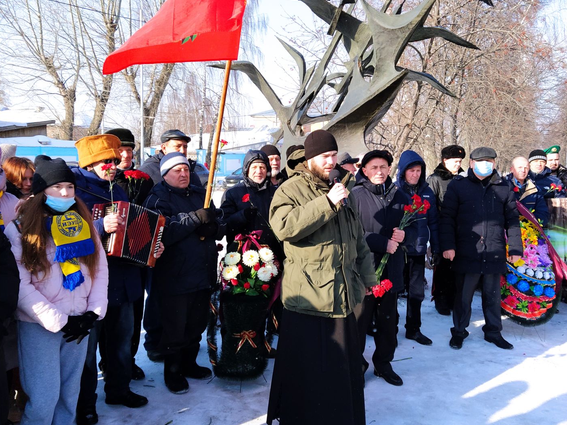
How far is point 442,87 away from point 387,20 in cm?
93

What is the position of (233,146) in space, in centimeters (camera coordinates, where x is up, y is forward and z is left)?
(632, 4679, 480)

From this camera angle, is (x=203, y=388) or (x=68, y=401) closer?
(x=68, y=401)

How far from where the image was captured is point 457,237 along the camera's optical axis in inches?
199

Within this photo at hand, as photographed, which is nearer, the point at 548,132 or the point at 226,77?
the point at 226,77

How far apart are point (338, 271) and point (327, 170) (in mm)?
644

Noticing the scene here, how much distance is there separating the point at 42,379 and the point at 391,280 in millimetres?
2755

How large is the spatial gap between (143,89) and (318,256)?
1847cm

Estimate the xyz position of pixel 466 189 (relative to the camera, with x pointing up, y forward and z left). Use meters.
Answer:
(0.24, 4.96, -1.89)

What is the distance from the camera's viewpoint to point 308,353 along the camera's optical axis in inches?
121

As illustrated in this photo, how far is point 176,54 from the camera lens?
3841 mm

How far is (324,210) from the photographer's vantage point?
9.33 ft

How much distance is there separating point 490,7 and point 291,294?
856 cm

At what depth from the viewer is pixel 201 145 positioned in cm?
2563

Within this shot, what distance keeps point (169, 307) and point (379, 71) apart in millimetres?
2975

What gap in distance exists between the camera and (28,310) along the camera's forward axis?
262 cm

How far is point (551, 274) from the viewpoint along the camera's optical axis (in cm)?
521

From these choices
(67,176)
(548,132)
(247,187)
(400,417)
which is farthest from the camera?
(548,132)

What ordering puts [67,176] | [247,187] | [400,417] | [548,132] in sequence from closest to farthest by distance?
[67,176], [400,417], [247,187], [548,132]

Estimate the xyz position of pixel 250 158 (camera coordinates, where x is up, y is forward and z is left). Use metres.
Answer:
(0.52, 4.71, 0.31)

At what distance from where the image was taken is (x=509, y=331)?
5.38 m

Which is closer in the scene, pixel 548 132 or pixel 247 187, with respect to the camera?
pixel 247 187

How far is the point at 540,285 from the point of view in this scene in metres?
5.17
